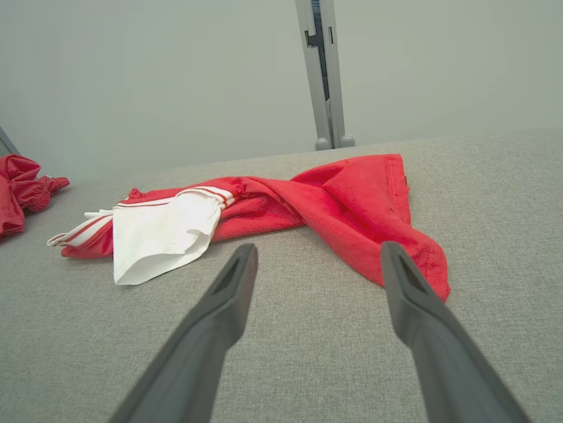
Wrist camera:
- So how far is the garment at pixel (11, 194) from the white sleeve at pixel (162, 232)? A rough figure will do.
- Roughly 13 in.
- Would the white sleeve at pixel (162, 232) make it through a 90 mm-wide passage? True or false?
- False.
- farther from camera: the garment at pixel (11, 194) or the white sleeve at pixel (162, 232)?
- The garment.
